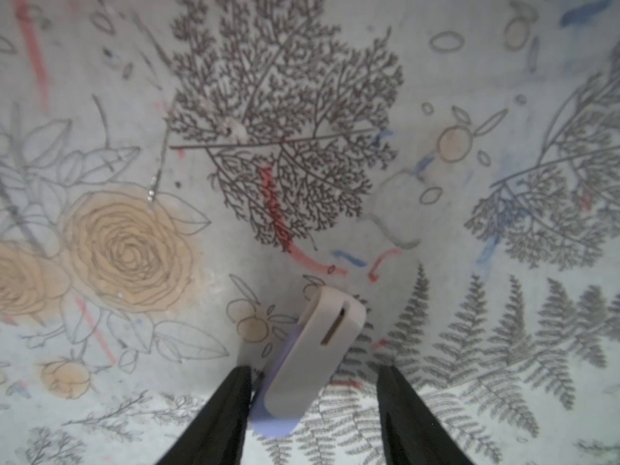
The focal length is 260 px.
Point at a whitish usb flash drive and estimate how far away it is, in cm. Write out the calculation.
Location: (324, 334)
Opposite edges: (262, 435), (348, 294)
Size in the image = sqrt((348 - 262)**2 + (435 - 294)**2) = 165 px
Physical size ~ 5.6 cm
Distance = focal length * physical size / size in the image = 260 * 5.6 / 165 = 8.8 cm
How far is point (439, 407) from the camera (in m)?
0.103
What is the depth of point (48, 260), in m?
0.080
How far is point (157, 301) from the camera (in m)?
0.085
